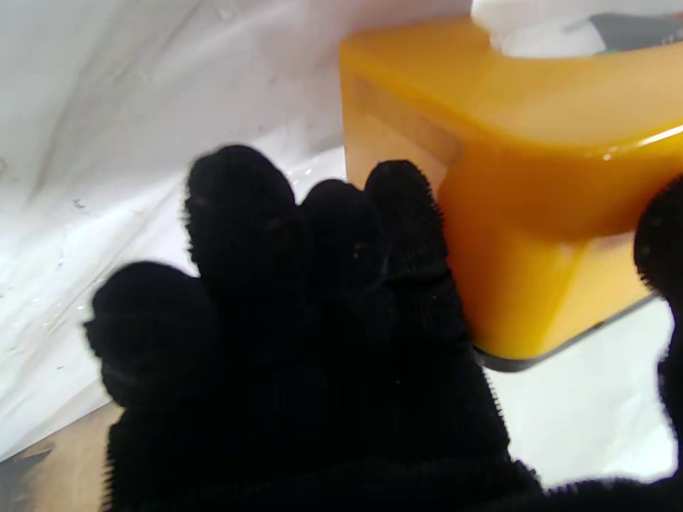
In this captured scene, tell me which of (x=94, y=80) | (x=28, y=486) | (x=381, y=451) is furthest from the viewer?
(x=28, y=486)

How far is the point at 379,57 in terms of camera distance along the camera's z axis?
130 mm

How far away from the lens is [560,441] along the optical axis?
45.6cm

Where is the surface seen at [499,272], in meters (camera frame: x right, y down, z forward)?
(0.046, 0.005, 0.112)

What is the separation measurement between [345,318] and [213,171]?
0.147 feet

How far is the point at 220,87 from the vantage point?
134 millimetres

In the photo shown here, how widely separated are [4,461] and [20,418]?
20.8 cm

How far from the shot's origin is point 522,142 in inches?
3.52

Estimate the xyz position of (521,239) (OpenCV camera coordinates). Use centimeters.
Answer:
(4.9, -0.5, 10.2)

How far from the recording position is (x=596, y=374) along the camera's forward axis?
476 millimetres

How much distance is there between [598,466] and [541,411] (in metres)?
0.086

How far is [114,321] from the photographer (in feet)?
0.236

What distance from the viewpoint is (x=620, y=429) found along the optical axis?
45.4 cm

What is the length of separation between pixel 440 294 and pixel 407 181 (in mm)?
32

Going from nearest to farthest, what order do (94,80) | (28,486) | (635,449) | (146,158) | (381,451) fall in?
(381,451)
(94,80)
(146,158)
(635,449)
(28,486)

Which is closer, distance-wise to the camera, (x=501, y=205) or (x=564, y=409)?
(x=501, y=205)

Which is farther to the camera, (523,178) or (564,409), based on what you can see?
(564,409)

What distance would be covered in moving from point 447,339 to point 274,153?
0.418 ft

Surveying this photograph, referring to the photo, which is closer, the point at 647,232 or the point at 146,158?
the point at 647,232

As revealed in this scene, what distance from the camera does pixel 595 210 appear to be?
3.69 inches

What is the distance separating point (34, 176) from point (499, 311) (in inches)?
6.09

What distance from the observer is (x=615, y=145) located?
85mm

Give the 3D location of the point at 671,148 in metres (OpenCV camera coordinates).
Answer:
(0.081, -0.026, 0.091)
